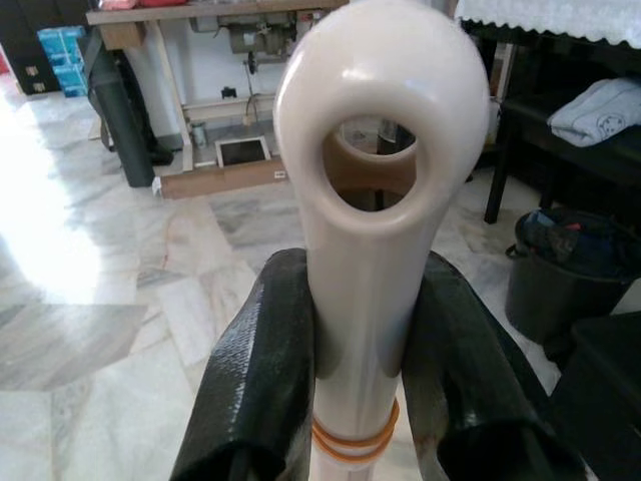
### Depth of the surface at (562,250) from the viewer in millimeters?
908

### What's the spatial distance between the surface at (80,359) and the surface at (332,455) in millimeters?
1155

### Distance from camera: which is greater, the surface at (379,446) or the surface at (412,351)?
surface at (379,446)

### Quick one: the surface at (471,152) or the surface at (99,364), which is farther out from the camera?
surface at (99,364)

